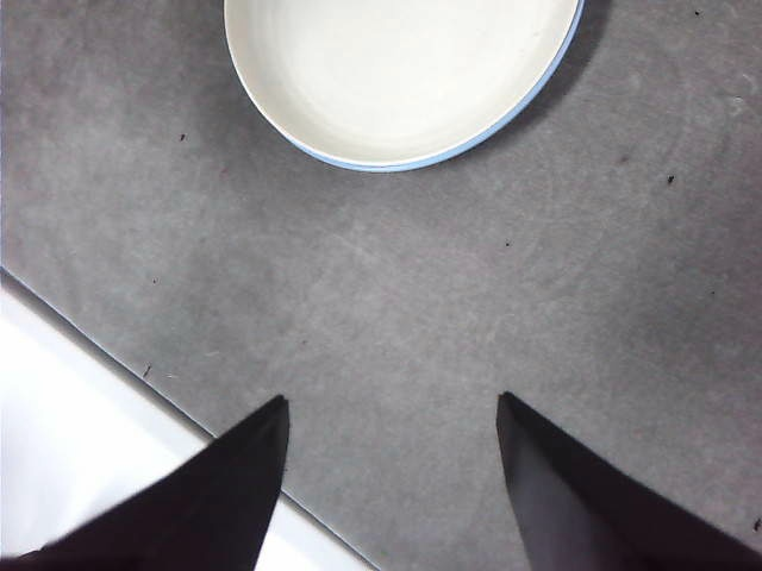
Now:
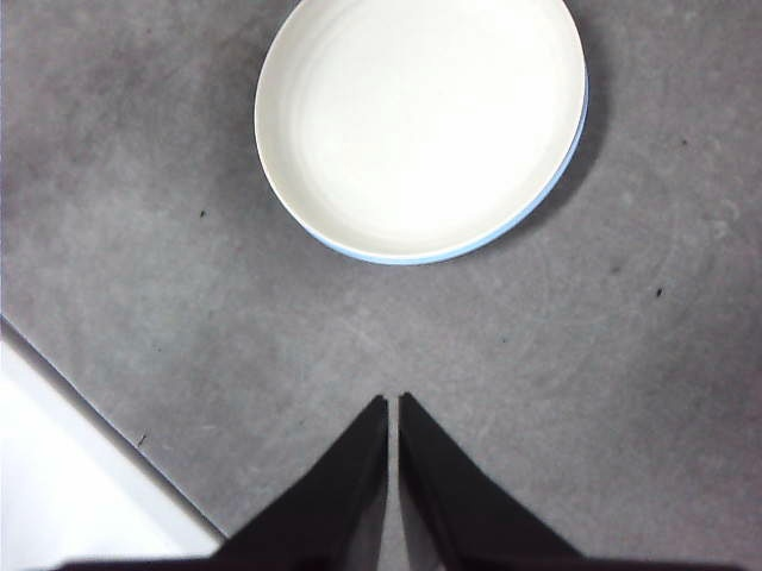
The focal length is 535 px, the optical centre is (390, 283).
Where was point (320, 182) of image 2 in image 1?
[303, 90]
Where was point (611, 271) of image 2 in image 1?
[619, 162]
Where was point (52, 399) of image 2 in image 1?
[53, 338]
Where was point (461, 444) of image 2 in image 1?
[467, 351]
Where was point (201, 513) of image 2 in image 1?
[213, 437]
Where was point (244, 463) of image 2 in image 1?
[251, 386]
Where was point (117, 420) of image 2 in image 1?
[120, 354]
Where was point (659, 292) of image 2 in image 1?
[670, 179]
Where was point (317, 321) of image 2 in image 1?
[312, 240]
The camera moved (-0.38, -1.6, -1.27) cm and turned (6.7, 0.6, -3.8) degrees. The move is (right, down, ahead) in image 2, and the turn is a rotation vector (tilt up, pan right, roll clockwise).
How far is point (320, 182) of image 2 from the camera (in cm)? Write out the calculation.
In image 1: (303, 90)
Lens distortion: small
With the camera's turn undone = (303, 90) rotated by (-6.7, -0.6, 3.8) degrees = (311, 153)
Shift in y = 153 − 182 = -29 px
Pixels from centre = 153 − 283 = -130 px
Depth = (focal length × move down − pixels from centre × move ahead) ÷ shift = (535 × (-1.6) − (-130) × (-1.27)) ÷ (-29) = (-856 − 165.1) ÷ (-29) = -1021.1 ÷ (-29) = 35.2 cm
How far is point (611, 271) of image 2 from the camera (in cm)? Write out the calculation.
In image 1: (619, 162)
Lens distortion: small
With the camera's turn undone = (619, 162) rotated by (-6.7, -0.6, 3.8) degrees = (614, 241)
Shift in y = 241 − 271 = -30 px
Pixels from centre = 241 − 283 = -42 px
Depth = (focal length × move down − pixels from centre × move ahead) ÷ shift = (535 × (-1.6) − (-42) × (-1.27)) ÷ (-30) = (-856 − 53.34) ÷ (-30) = -909.34 ÷ (-30) = 30.3 cm
